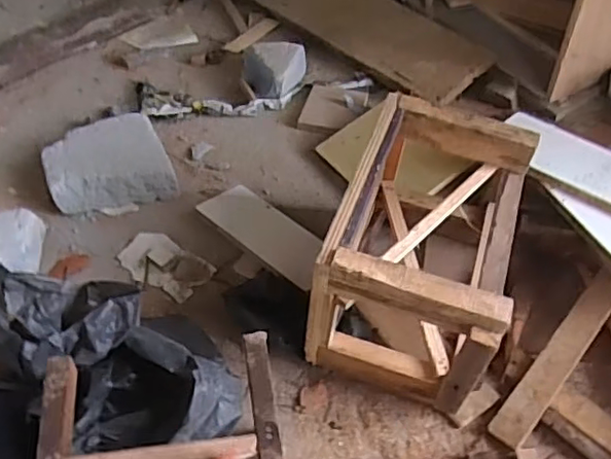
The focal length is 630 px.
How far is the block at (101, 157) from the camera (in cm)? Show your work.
Edges: (45, 182), (167, 154)
Physical size ~ 22.2 cm
Size in pixels = sqrt((167 - 45)**2 + (182 - 154)**2) = 125 px
Depth = focal length * physical size / size in pixels = 630 * 22.2 / 125 = 111.9 cm
